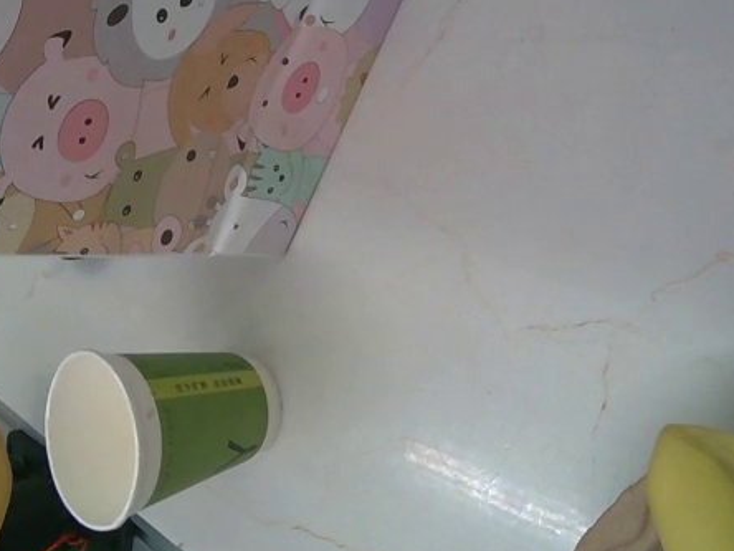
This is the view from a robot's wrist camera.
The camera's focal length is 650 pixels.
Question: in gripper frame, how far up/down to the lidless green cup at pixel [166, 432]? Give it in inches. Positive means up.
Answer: -6.2

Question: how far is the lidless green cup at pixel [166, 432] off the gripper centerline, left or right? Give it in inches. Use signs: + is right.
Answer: -3.0

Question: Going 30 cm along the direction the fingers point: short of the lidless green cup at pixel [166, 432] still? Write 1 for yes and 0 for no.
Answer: 0

